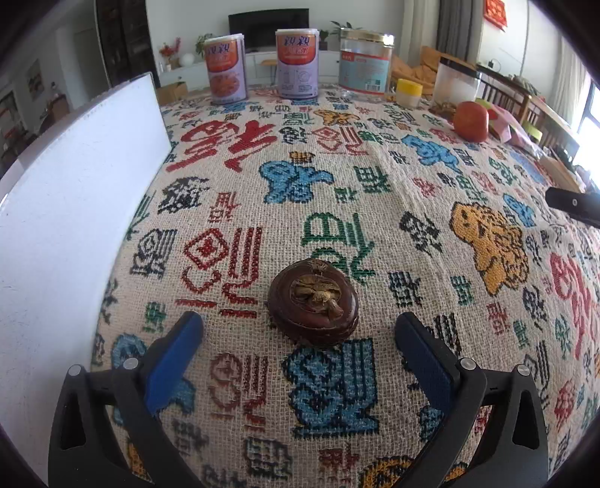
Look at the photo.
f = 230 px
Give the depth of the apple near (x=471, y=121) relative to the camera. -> 22.5 centimetres
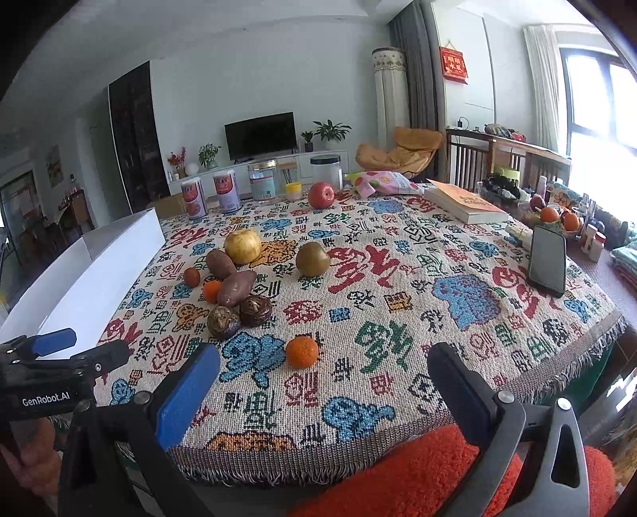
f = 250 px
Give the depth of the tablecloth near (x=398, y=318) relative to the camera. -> 27.3 centimetres
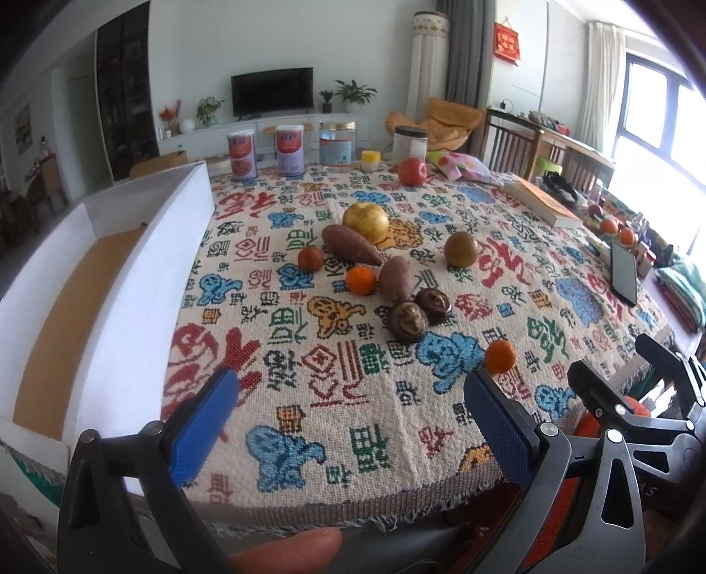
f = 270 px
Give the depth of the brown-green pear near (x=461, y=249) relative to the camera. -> 33.3 centimetres
